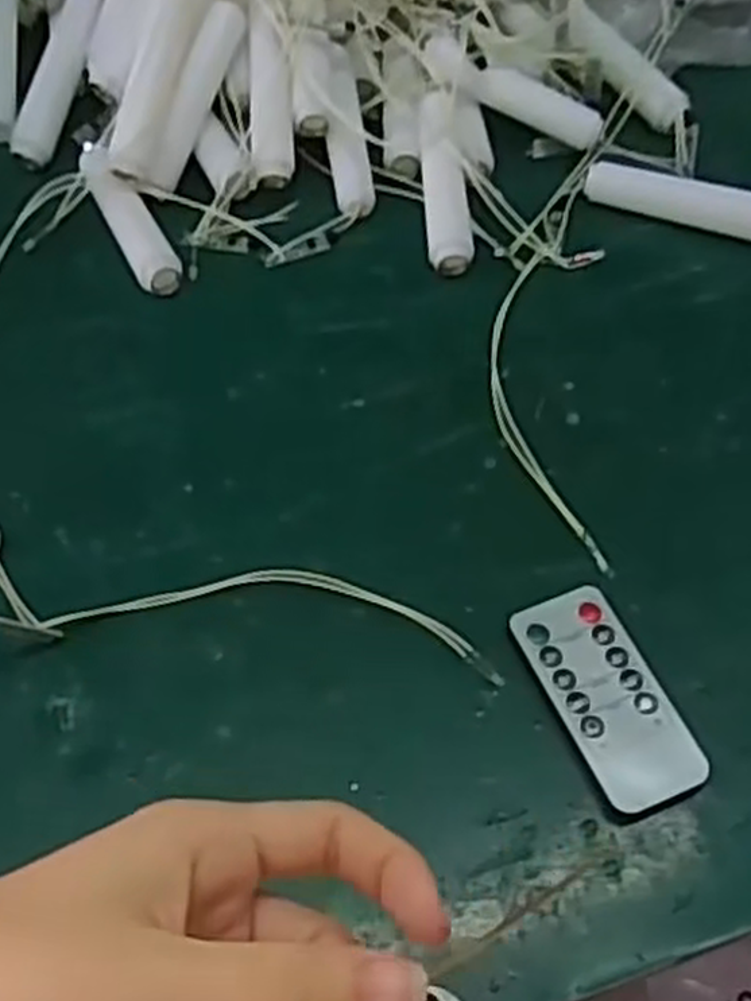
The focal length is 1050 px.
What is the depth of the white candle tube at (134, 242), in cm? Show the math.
Edges: (103, 172), (172, 295)
Actual size across the view ≈ 6.3 cm
Size in the image = √((172 − 103)² + (295 − 172)²) = 141 px
Distance from the camera = focal length × actual size ÷ size in the image = 1050 × 6.3 ÷ 141 = 46.9 cm
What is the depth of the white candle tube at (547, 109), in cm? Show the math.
Edges: (477, 75), (600, 137)
Actual size across the view ≈ 6.4 cm
Size in the image = √((600 − 477)² + (137 − 75)²) = 138 px
Distance from the camera = focal length × actual size ÷ size in the image = 1050 × 6.4 ÷ 138 = 48.7 cm
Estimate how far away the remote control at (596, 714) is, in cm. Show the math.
Edges: (551, 598), (670, 802)
Actual size across the view ≈ 8.4 cm
Size in the image = √((670 − 551)² + (802 − 598)²) = 236 px
Distance from the camera = focal length × actual size ÷ size in the image = 1050 × 8.4 ÷ 236 = 37.4 cm
